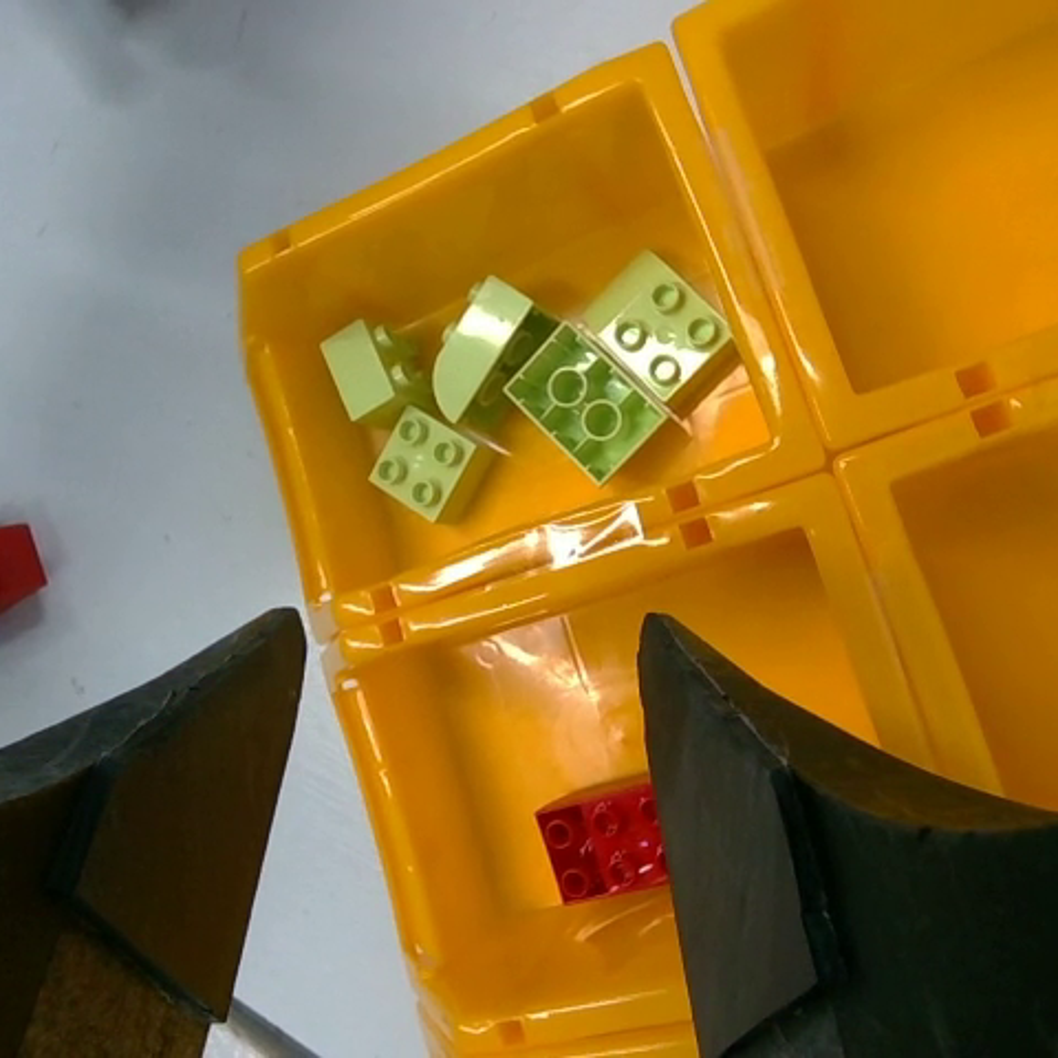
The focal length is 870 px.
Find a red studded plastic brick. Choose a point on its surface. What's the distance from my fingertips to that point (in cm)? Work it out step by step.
Where the fingertips would meet: pixel (466, 632), depth: about 14.9 cm
Red studded plastic brick: pixel (600, 832), depth: about 27.5 cm
Forward = object depth - fingertip depth = 27.5 - 14.9 = 12.6 cm
Right of the fingertips: about 3.8 cm
Down from the fingertips: about 7.9 cm
Total distance = sqrt(forward^2 + right^2 + down^2) = sqrt(12.6^2 + 3.8^2 + 7.9^2) = 15.3 cm
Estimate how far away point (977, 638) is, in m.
0.257
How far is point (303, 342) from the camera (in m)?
0.307
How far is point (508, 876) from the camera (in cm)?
30.8
